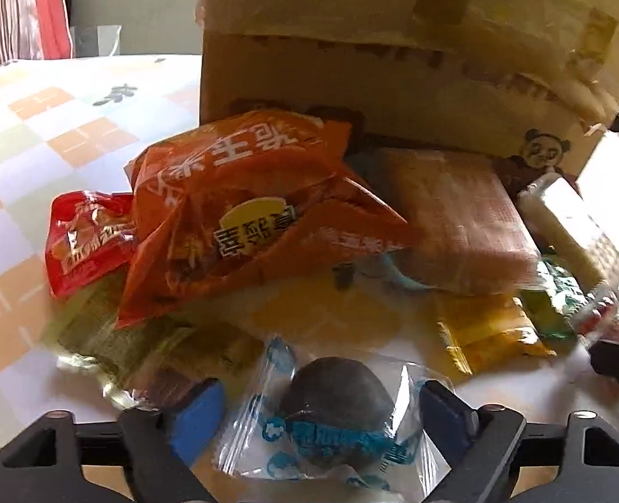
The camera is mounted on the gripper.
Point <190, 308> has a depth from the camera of 18 cm.
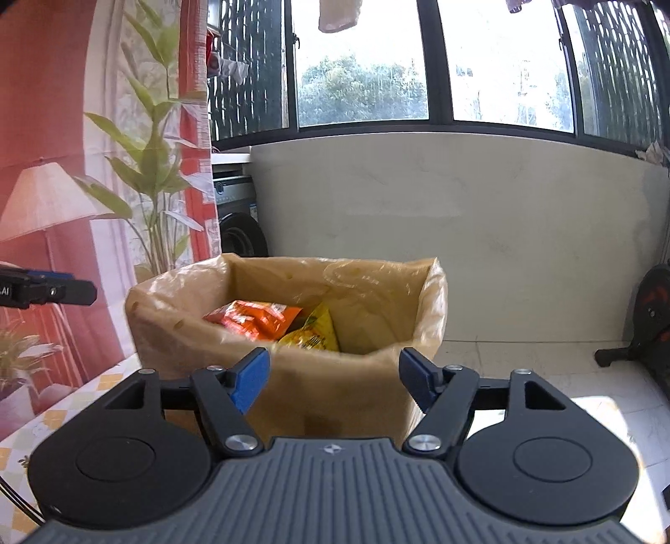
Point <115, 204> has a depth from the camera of 53 cm.
